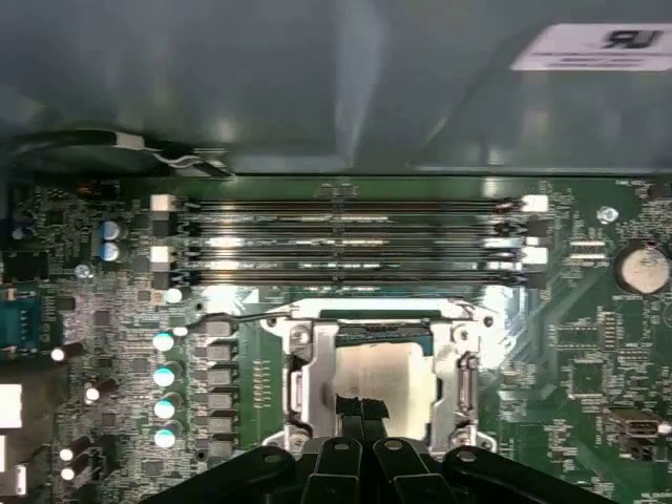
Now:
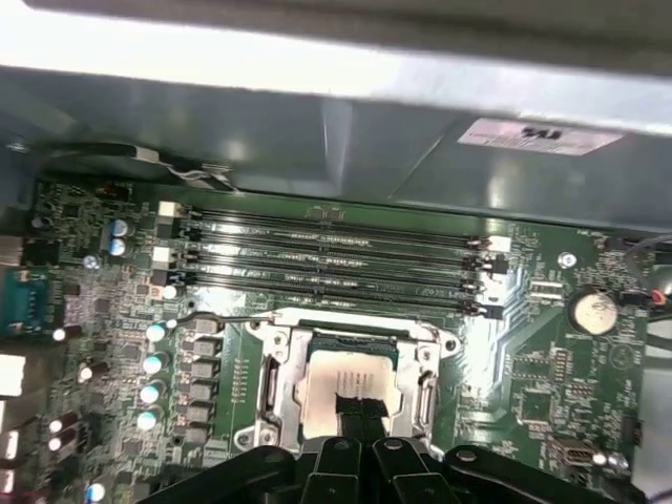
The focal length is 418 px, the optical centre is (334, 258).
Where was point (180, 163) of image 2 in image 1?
[168, 149]
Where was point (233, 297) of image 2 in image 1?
[244, 294]
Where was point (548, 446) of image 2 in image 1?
[604, 420]
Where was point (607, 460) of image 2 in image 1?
[670, 429]
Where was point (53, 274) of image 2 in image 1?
[43, 289]
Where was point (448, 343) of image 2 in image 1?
[486, 319]
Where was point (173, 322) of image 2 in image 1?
[182, 329]
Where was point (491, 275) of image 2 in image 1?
[529, 239]
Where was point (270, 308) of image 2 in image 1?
[286, 301]
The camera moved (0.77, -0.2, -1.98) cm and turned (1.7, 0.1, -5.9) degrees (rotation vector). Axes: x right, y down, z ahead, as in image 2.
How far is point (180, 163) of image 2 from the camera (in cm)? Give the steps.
Same point in image 1: (168, 149)
Lens distortion: small
Corrected for the turn = (168, 149) rotated by (-1.7, -0.1, 5.9) degrees = (180, 146)
Parallax in y = 146 - 163 = -17 px
Pixels from centre = 146 - 258 = -112 px
Depth = (focal length * move down - pixels from centre * move ahead) / parallax = (418 * (-0.2) - (-112) * (-1.98)) / (-17) = (-83.6 - 221.76) / (-17) = -305.36 / (-17) = 18.0 cm
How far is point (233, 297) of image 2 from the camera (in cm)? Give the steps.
Same point in image 1: (244, 294)
Lens distortion: small
Corrected for the turn = (244, 294) rotated by (-1.7, -0.1, 5.9) degrees = (239, 297)
Parallax in x = 239 - 233 = 6 px, too small to triangulate
Estimated depth: about 20.3 cm
